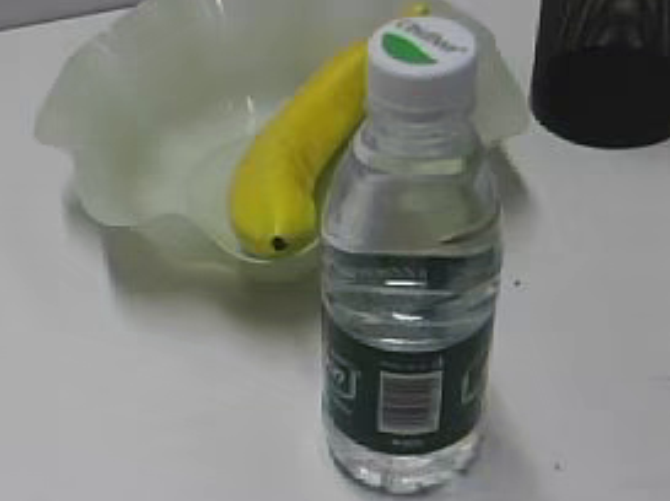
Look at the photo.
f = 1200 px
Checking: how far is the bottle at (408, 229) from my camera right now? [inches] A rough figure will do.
14 in.

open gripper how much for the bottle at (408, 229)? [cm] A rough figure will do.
5 cm.

